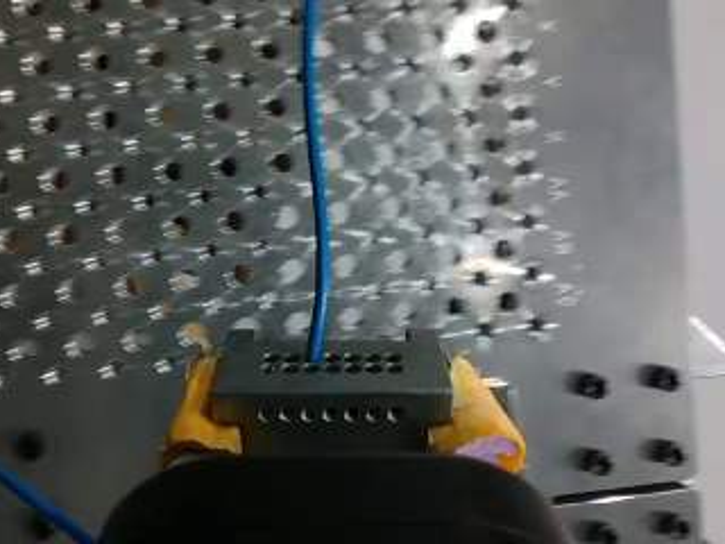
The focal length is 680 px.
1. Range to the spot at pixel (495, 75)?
Around 25.8 cm.
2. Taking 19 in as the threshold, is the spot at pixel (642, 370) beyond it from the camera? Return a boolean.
False
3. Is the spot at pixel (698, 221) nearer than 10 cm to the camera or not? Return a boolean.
False
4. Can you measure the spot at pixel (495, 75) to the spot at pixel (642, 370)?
12.7 cm or so.
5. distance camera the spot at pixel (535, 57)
Estimated at 26.0 cm.
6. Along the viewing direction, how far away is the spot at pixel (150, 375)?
Around 24.5 cm.
